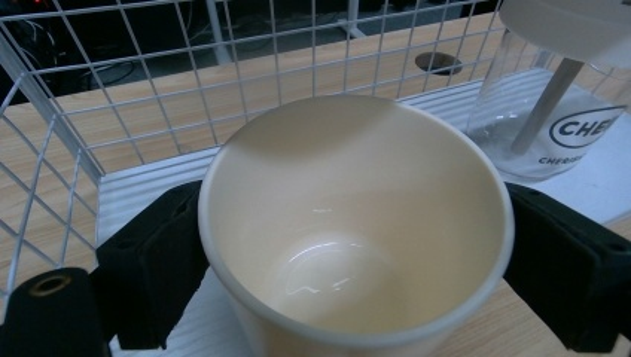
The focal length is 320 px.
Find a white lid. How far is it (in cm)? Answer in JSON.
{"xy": [576, 27], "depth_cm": 13.4}
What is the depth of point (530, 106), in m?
0.17
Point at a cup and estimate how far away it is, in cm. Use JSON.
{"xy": [356, 213], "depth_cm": 13.5}
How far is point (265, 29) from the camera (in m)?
1.73
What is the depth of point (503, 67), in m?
0.17
